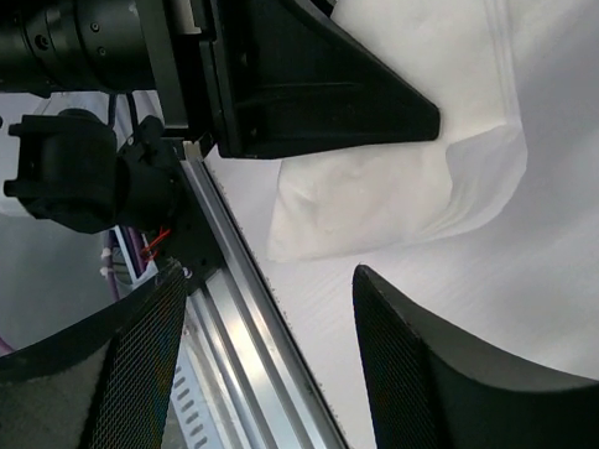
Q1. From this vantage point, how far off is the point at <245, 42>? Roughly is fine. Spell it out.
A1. eighteen centimetres

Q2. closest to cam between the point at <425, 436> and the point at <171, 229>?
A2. the point at <425, 436>

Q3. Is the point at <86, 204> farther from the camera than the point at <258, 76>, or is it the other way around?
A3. the point at <86, 204>

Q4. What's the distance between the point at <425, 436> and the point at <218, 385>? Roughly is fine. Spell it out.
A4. thirty-five centimetres

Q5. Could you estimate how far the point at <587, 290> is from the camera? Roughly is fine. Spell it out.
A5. twenty-seven centimetres

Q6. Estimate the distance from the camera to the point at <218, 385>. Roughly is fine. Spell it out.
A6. forty centimetres

